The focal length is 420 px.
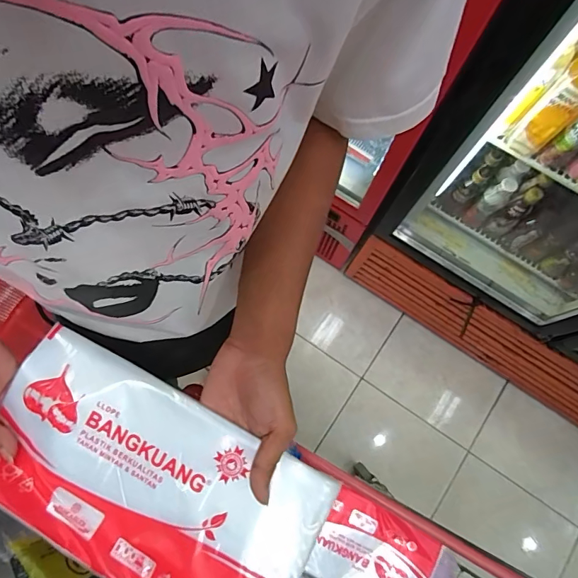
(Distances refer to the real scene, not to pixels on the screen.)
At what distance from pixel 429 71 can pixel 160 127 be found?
0.610 feet

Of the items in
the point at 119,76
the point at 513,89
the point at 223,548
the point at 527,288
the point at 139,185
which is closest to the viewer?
the point at 119,76

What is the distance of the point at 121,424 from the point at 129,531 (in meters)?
0.088

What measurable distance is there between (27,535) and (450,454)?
1213 millimetres

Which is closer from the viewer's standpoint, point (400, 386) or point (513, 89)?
point (513, 89)

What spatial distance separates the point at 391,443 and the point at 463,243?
641 millimetres

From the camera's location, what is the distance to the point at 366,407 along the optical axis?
4.423 feet

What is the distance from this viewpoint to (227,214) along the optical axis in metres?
0.305

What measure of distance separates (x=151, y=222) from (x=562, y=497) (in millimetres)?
1549

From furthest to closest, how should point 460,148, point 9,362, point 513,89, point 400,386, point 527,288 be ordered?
point 400,386 → point 527,288 → point 460,148 → point 513,89 → point 9,362

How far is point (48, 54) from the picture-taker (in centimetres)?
19.0

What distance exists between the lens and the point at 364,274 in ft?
4.420

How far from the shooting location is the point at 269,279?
35.7 cm

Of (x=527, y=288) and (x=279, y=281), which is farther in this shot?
(x=527, y=288)

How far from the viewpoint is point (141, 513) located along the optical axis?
0.332 metres

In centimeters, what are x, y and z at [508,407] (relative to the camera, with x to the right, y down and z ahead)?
(71.9, 39.8, 142.9)

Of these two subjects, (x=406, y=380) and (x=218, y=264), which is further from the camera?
(x=406, y=380)

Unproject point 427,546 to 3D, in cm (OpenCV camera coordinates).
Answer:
(18.6, 34.9, 56.1)

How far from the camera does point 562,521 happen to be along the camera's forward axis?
1296mm

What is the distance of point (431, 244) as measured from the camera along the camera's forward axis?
3.629 ft

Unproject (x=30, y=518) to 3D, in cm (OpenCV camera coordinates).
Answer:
(-21.5, 19.0, 31.9)

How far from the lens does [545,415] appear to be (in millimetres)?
1433

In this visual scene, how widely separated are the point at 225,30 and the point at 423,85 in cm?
17.3
